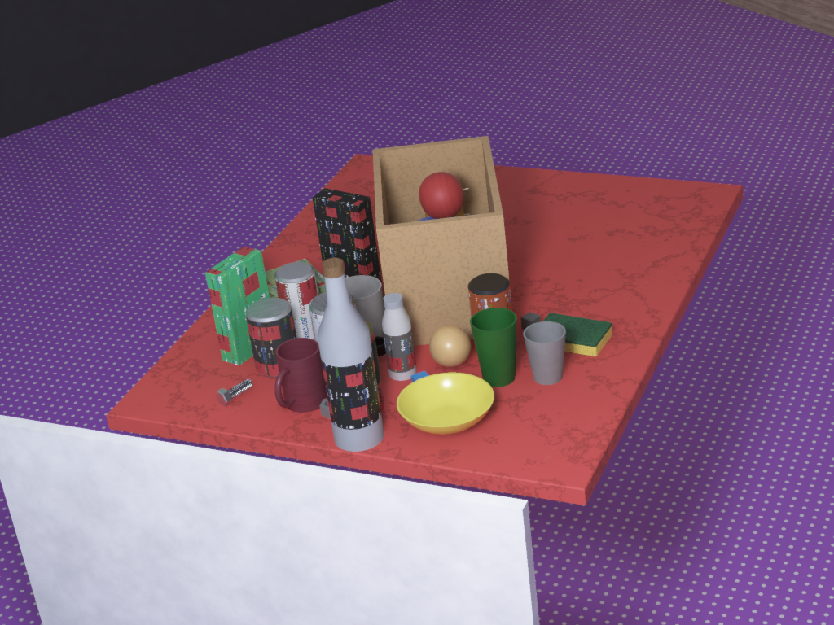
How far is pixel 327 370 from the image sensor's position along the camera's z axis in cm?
241.6

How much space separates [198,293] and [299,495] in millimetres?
2271

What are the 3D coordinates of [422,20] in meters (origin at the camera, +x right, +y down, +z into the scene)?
(0.019, -1.047, 5.969)

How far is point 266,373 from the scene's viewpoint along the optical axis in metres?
2.674

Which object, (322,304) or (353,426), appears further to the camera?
(322,304)

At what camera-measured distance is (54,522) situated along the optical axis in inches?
95.30

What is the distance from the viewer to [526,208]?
3.090 meters

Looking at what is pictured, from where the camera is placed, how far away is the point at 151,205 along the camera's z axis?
16.072 feet

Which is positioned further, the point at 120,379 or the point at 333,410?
the point at 120,379

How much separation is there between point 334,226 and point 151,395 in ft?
1.430

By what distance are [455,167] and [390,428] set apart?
0.566 m

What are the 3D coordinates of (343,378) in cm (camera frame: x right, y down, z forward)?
(-10.7, 9.5, 240.9)

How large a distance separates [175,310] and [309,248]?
136.9 centimetres

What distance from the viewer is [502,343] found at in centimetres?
253.3

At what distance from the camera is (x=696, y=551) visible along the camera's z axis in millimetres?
3280

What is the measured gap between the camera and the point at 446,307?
2.681 m

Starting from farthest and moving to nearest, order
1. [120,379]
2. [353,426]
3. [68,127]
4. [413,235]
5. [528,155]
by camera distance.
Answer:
1. [68,127]
2. [528,155]
3. [120,379]
4. [413,235]
5. [353,426]

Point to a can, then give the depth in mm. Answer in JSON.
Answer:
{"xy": [269, 332], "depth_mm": 2631}

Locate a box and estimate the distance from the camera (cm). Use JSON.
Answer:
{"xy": [347, 231], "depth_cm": 283.5}
